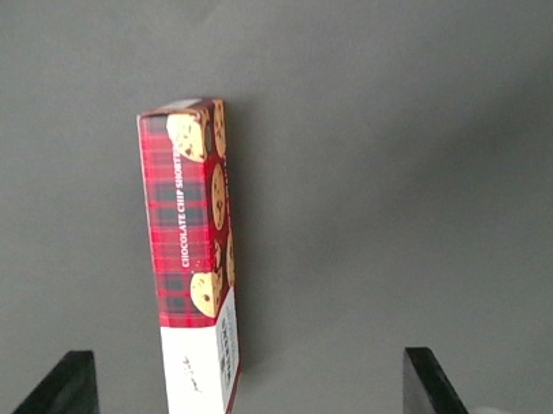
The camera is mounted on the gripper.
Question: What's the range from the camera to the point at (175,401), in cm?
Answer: 39.8 centimeters

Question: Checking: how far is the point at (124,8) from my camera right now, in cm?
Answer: 39.1 centimeters

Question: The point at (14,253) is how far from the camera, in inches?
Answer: 18.0 inches

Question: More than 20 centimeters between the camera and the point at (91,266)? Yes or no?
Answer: yes

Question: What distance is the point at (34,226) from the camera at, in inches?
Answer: 17.7 inches

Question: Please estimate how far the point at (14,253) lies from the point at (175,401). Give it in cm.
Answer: 19.2 centimeters

